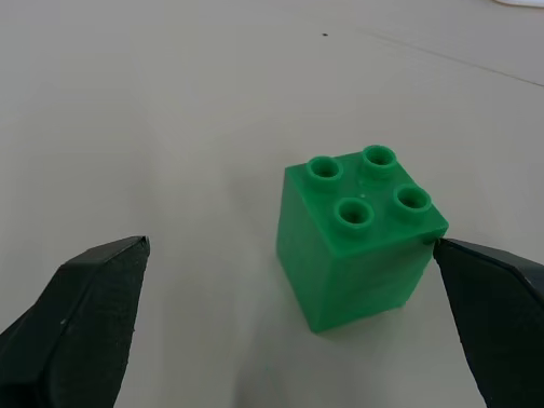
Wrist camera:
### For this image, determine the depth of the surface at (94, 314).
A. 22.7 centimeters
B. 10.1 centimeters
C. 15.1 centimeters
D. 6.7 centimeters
D

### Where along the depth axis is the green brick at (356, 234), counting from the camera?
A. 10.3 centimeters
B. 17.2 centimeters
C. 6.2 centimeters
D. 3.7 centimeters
A

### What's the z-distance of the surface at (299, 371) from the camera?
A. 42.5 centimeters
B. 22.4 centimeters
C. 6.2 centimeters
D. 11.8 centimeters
D

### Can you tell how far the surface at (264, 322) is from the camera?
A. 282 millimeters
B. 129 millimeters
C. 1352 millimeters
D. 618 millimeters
B

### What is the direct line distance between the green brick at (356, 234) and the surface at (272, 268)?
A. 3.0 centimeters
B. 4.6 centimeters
B

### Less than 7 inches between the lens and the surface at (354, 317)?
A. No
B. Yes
B

